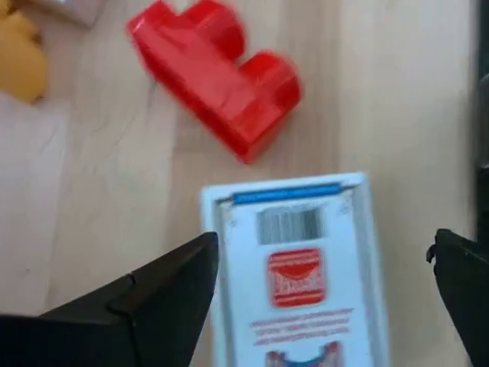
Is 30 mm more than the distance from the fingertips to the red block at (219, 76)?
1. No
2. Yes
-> 1.
